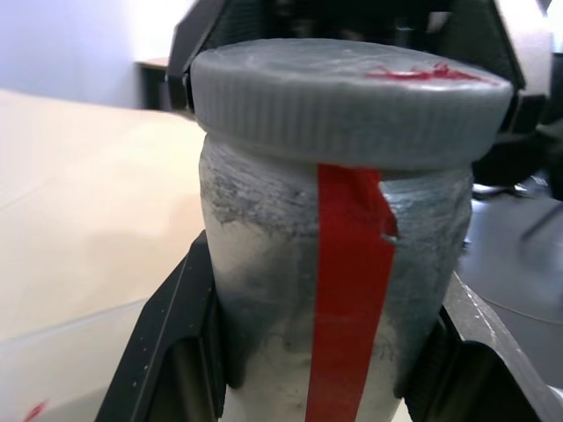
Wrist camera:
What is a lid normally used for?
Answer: It closes a container and keeps what's inside from spilling out.
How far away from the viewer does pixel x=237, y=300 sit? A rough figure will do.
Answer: about 61 mm
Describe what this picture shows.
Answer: A black gripper is around a worn silver-grey container with a ridged grey lid and a vertical red stripe, with a pale tabletop and a grey floor behind it.
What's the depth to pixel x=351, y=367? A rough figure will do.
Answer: about 60 mm
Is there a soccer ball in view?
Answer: No, there isn't.
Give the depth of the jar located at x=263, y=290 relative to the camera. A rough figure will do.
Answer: about 57 mm
